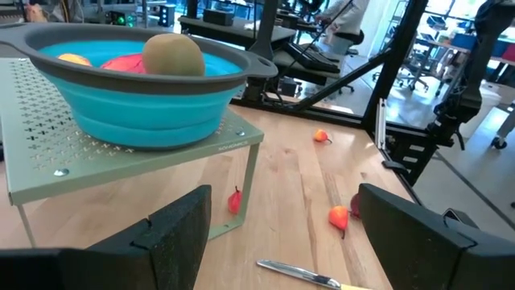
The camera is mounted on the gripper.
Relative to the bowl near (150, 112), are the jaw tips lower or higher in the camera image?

lower

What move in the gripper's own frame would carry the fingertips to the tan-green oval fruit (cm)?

8.3 centimeters left, 5.3 centimeters up, 13.3 centimeters forward

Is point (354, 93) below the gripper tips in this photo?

no

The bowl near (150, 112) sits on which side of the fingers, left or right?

left

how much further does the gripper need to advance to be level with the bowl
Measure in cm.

around 9.6 centimeters

